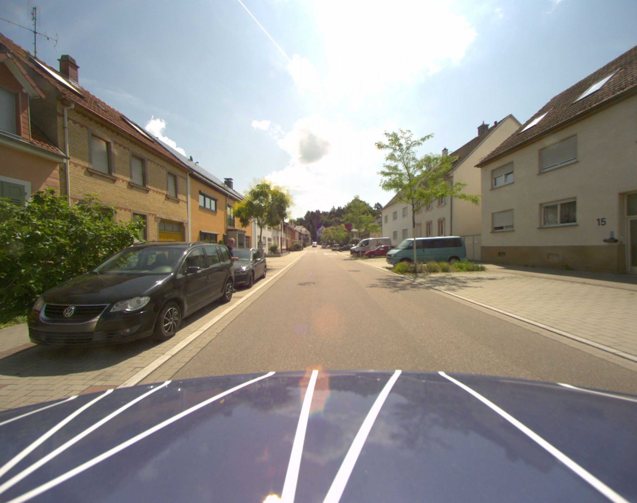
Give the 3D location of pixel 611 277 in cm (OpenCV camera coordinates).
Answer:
(1161, 102, 992)

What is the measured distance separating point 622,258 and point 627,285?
2.03m

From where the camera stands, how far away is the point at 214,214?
2104 centimetres

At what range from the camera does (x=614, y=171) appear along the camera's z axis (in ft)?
32.1

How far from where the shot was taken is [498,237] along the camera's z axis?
52.4 feet

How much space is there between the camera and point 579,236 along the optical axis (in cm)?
1111

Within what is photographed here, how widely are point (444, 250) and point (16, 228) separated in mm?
17407

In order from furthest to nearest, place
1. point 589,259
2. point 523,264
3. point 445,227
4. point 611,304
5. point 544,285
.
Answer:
point 445,227 → point 523,264 → point 589,259 → point 544,285 → point 611,304

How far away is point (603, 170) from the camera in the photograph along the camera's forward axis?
10155mm

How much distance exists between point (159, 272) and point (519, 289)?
10.9 m

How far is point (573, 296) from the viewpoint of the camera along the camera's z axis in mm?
7290

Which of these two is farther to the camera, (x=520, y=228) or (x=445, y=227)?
(x=445, y=227)

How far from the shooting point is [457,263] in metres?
13.2

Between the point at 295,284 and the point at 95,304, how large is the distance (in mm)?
7573

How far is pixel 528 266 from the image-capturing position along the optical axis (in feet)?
45.0

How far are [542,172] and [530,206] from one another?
182 cm

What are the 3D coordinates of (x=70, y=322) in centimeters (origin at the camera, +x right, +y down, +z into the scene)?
(-327, 93, 319)

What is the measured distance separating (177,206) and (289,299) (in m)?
12.1

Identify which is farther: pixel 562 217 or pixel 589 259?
pixel 562 217

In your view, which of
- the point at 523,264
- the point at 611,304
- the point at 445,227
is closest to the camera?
the point at 611,304

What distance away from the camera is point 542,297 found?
7.33m

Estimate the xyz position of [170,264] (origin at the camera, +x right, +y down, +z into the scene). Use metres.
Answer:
(-3.98, 0.33, 6.53)

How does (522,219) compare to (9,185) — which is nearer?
(9,185)
